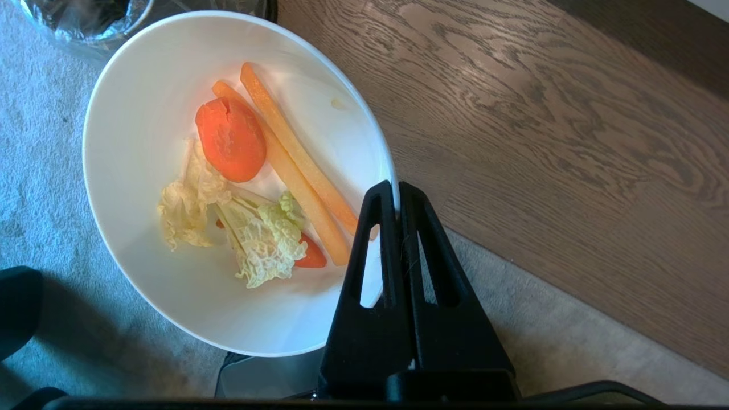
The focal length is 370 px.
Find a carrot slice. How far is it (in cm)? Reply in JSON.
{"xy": [229, 128], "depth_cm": 14.7}
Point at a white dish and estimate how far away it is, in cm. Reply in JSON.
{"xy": [269, 320], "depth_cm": 15.0}
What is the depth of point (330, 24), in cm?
65.6
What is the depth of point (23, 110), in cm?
77.6
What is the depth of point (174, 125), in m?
0.149
